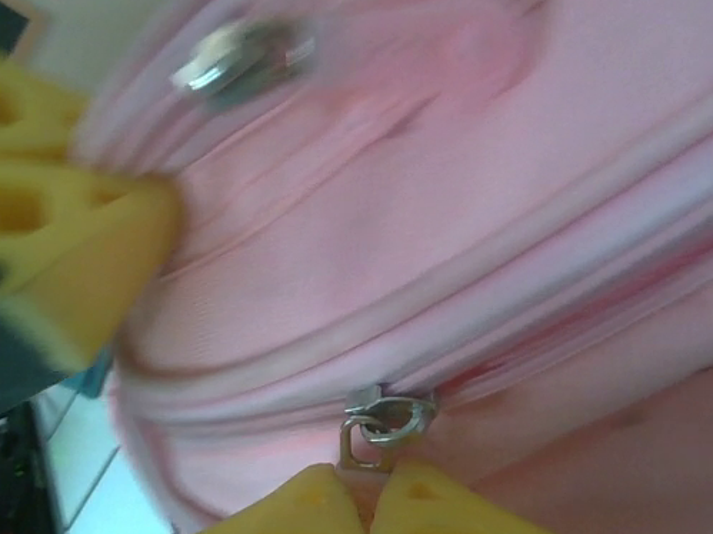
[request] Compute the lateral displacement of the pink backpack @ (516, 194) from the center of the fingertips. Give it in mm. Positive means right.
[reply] 19
